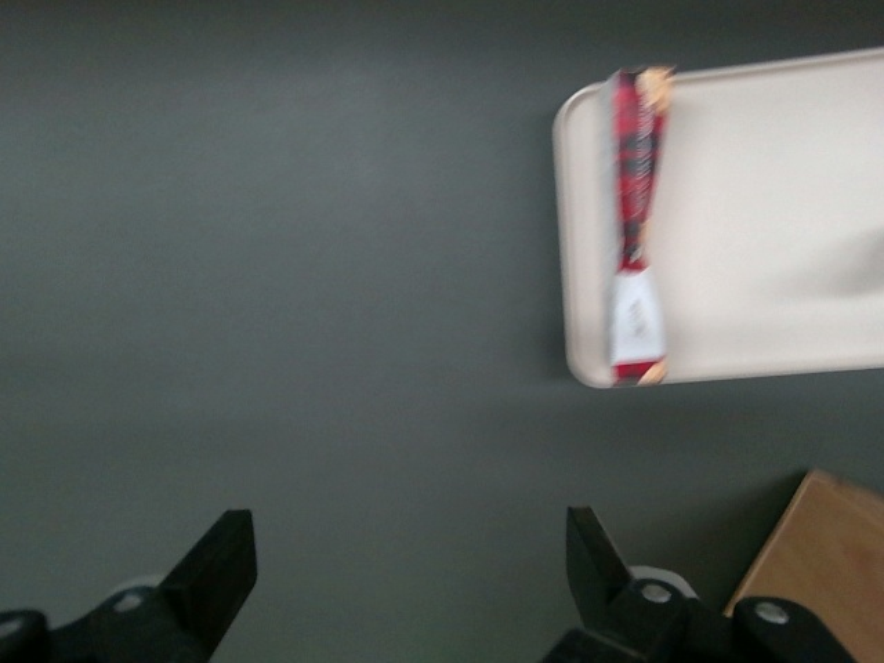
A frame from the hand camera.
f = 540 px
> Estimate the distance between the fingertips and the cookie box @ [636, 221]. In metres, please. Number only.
0.336
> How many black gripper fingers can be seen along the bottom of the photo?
There are two black gripper fingers.
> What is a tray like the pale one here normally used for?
Holding or carrying items
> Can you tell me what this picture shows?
A robot's black gripper is above a dark grey surface with a pale tray holding a narrow red, black and white package, and part of a brown wooden-looking object is in the lower right corner.
